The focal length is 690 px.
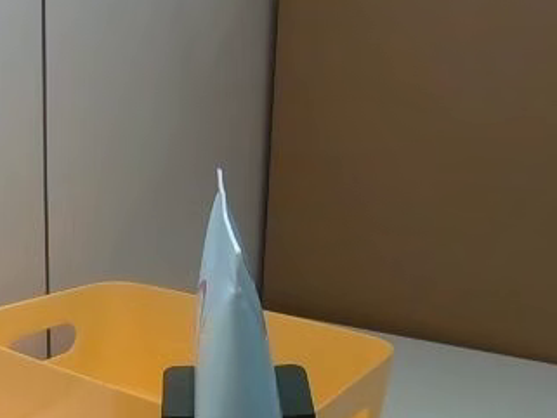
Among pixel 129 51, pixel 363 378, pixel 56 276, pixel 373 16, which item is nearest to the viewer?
pixel 363 378

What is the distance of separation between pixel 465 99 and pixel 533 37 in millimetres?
96

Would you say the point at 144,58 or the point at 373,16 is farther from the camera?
the point at 373,16

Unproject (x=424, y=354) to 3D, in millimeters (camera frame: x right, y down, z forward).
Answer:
(176, 178, 841)

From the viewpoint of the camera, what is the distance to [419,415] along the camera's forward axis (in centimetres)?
67.0

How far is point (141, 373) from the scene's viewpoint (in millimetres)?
646

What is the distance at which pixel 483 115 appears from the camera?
2.750 feet

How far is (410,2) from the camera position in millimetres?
858

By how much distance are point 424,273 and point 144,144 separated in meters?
0.400

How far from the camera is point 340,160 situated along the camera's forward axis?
3.031 feet

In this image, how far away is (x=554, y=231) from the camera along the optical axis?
0.820 m

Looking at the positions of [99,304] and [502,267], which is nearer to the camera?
[99,304]

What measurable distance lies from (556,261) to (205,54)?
1.554 ft

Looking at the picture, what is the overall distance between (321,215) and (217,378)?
0.807 meters

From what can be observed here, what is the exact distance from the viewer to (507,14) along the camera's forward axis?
812 millimetres

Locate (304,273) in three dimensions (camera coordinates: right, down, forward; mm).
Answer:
(35, 92, 971)

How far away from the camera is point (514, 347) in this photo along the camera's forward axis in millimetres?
856

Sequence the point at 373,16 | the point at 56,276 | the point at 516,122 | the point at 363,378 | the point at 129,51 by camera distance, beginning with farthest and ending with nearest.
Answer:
the point at 373,16
the point at 516,122
the point at 129,51
the point at 56,276
the point at 363,378

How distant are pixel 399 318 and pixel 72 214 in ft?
1.565

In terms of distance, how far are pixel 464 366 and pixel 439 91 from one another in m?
0.330

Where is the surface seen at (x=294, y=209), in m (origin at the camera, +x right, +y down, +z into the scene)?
(0.020, 0.001, 0.964)

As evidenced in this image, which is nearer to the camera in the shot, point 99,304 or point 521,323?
point 99,304

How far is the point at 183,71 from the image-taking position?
772 millimetres
